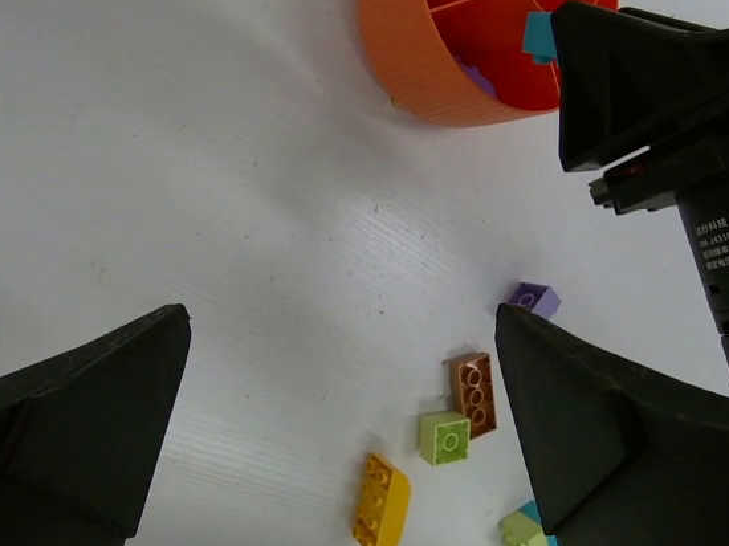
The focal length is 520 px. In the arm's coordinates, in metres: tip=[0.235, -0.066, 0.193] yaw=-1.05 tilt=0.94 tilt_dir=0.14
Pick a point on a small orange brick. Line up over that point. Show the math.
Small orange brick: at (471, 381)
Spot straight below the gripper: (211, 274)
Offset right in the image ≈ 0.198 m
Offset up in the image ≈ -0.091 m
Image right, in the arm's axes = (cos(yaw), sin(yaw)) = (cos(-1.05), sin(-1.05)) = (0.498, -0.867)
Image up, in the arm's axes = (-sin(yaw), cos(yaw)) = (0.867, 0.498)
Move = offset right · image right + offset up · image up = 0.198 · (0.498, -0.867) + (-0.091) · (0.867, 0.498) = (0.020, -0.217) m
Target = tip + move = (0.235, -0.066) + (0.020, -0.217) = (0.255, -0.283) m
Length of the move = √(0.020² + (-0.217)²) = 0.218 m
Lined up before the move (within 0.02 m)? 0.218 ≥ 0.02, so no
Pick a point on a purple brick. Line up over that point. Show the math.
Purple brick: at (538, 298)
Spot straight below the gripper: (211, 274)
Offset right in the image ≈ 0.248 m
Offset up in the image ≈ -0.028 m
Image right, in the arm's axes = (cos(yaw), sin(yaw)) = (cos(-1.05), sin(-1.05)) = (0.498, -0.867)
Image up, in the arm's axes = (-sin(yaw), cos(yaw)) = (0.867, 0.498)
Move = offset right · image right + offset up · image up = 0.248 · (0.498, -0.867) + (-0.028) · (0.867, 0.498) = (0.099, -0.229) m
Target = tip + move = (0.235, -0.066) + (0.099, -0.229) = (0.334, -0.295) m
Length of the move = √(0.099² + (-0.229)²) = 0.249 m
Lined up before the move (within 0.02 m)? 0.249 ≥ 0.02, so no
